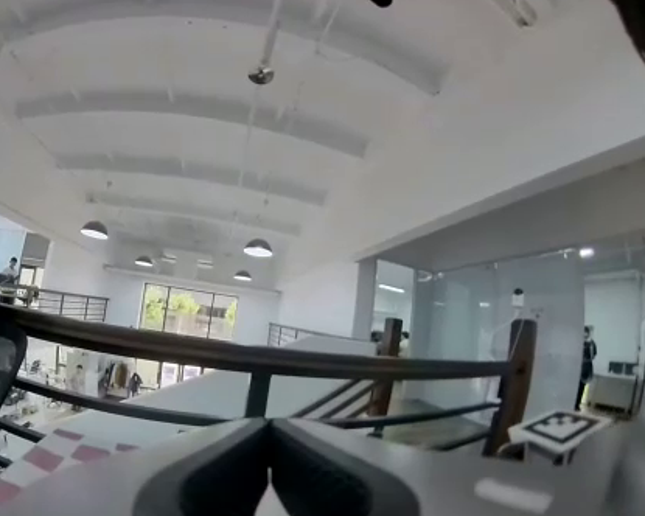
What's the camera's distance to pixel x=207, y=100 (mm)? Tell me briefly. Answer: Pixel x=207, y=100 appears at a camera distance of 2637 millimetres.
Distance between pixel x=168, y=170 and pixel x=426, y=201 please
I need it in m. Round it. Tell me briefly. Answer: A string stretched from pixel x=168, y=170 to pixel x=426, y=201 would measure 3.98 metres.
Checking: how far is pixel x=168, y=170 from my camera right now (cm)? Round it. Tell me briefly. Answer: The estimated depth of pixel x=168, y=170 from the camera is 356 centimetres.
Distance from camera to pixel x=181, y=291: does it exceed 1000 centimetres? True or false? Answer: False
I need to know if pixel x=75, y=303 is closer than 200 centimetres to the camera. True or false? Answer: False
